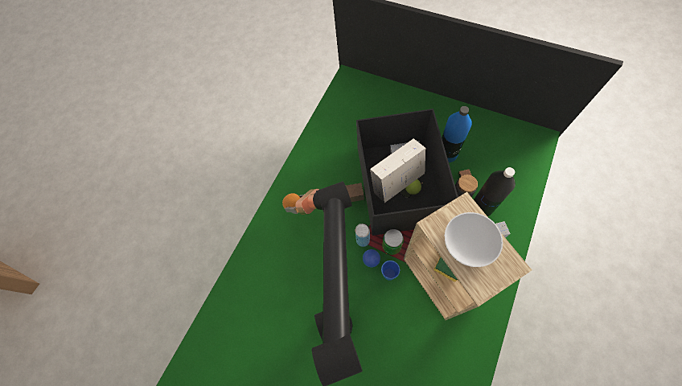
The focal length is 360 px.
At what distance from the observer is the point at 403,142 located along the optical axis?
1.60 meters

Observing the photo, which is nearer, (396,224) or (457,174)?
(396,224)

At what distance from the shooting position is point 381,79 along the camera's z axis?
5.750 ft

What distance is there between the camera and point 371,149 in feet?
5.24

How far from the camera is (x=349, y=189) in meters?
1.48

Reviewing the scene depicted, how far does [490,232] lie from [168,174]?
219.2cm

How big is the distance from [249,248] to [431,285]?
71.8cm

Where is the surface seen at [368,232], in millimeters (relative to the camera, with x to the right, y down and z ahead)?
(100, 143, 1313)

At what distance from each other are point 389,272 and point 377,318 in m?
0.17

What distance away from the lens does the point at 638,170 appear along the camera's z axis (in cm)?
225.5

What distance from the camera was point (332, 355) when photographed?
840mm

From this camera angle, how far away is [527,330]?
6.364 ft

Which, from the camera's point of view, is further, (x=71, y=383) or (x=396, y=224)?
(x=71, y=383)

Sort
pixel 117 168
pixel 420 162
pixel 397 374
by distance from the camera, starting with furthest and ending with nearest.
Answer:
1. pixel 117 168
2. pixel 420 162
3. pixel 397 374

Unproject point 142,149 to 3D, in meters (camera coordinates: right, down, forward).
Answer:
(-1.401, -0.310, 2.578)

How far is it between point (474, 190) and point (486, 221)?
1.332 ft

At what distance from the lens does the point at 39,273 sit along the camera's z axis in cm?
226.2

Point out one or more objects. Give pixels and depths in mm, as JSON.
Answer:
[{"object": "can", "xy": [363, 235], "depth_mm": 1309}, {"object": "bowl", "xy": [473, 240], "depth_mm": 973}, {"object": "cup", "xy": [390, 269], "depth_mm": 1382}, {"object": "box", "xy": [398, 170], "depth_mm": 1309}]
